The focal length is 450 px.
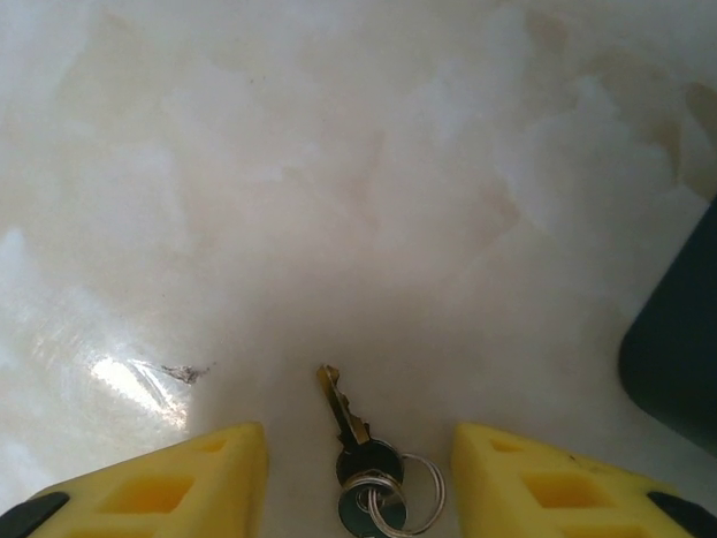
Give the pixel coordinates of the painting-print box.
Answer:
(685,362)

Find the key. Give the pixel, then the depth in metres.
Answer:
(343, 417), 0.091 metres

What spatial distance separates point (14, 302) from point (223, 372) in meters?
0.045

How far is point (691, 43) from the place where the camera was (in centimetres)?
9.2

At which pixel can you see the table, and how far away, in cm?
[334,166], 9.2 cm

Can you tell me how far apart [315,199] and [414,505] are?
0.067 m

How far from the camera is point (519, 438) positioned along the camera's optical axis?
0.081 metres

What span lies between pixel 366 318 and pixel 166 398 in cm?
4.4

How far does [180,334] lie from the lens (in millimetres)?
92

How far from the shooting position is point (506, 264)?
0.305ft

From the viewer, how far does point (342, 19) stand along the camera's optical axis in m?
0.092

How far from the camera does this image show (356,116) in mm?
92

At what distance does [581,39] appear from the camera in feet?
0.303

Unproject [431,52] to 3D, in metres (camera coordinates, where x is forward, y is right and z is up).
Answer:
(0.092, 0.015, 0.044)

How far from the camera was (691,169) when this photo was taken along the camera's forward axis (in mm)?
93

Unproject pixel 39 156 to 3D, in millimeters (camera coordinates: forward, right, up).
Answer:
(91, -65, 23)

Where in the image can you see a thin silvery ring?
(409,494)

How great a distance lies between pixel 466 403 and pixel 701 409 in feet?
0.130
